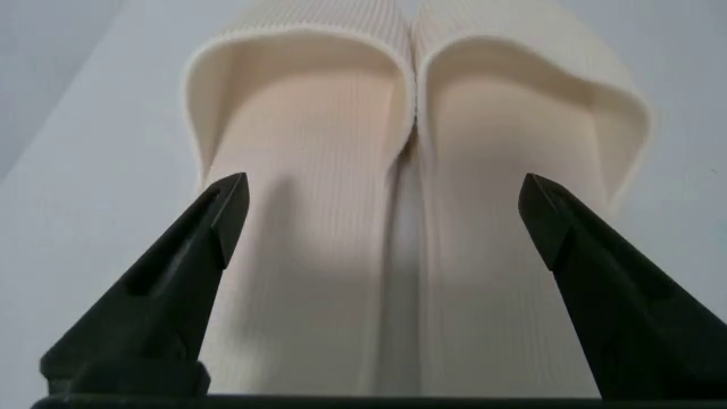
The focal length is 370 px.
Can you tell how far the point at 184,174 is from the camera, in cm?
The point at 184,174 sits about 17.7 centimeters away.
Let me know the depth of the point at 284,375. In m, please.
Estimated at 0.126 meters.
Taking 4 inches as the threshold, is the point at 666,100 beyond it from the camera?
Yep.
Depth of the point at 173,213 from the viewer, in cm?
It's about 16.5 centimeters away.
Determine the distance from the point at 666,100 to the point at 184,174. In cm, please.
Just about 26.3 centimeters.
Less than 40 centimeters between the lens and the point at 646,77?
Yep.
